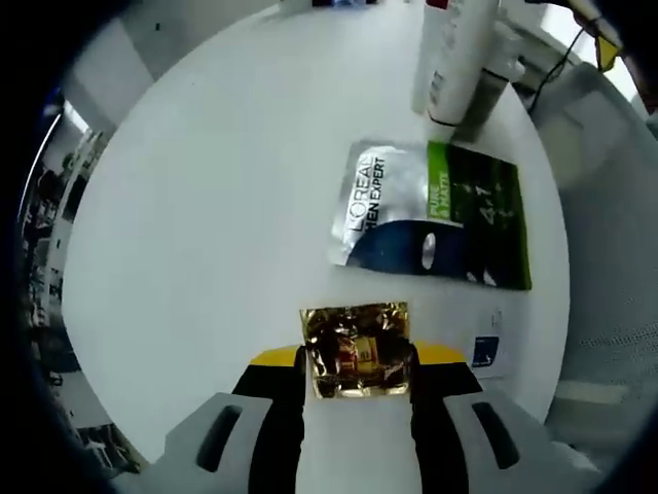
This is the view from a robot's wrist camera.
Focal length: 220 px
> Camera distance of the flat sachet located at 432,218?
About 0.143 meters
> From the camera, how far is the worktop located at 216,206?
About 0.162 meters
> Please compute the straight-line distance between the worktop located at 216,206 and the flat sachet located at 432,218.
About 0.176 meters
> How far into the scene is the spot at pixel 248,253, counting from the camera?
About 0.149 meters
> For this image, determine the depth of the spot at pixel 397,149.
About 0.162 meters
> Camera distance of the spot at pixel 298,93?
About 0.196 meters
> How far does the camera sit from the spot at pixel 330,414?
About 0.117 meters
